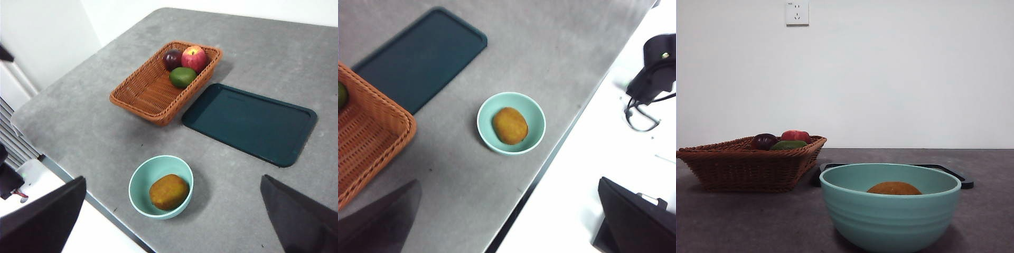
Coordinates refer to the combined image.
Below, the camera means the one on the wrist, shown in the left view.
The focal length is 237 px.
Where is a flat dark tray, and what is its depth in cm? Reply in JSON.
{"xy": [250, 122], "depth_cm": 53.7}
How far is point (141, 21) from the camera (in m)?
1.013
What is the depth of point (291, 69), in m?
0.623
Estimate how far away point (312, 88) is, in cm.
56.7
